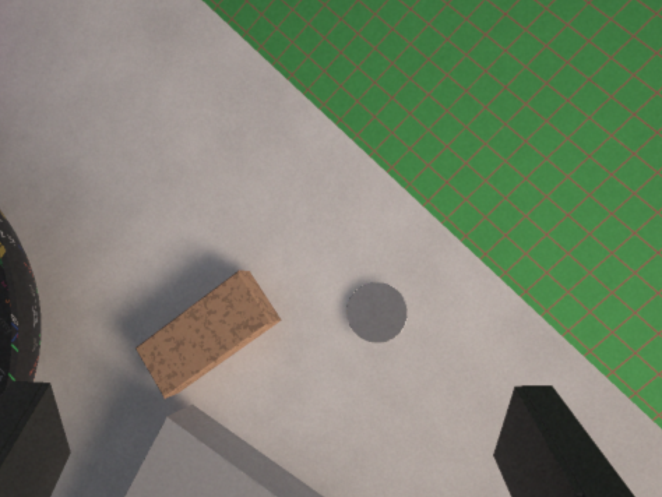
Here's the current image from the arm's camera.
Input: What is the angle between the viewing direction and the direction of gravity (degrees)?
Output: About 12 degrees
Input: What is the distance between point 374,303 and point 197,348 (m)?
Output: About 0.080 m
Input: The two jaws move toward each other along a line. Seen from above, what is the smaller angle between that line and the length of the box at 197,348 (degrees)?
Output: About 35 degrees
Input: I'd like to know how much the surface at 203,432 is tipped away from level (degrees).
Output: About 90 degrees
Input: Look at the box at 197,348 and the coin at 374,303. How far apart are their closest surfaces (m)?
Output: About 0.030 m
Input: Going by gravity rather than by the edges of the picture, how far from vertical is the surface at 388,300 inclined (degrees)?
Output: About 90 degrees
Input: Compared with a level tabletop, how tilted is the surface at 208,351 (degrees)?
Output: About 0 degrees
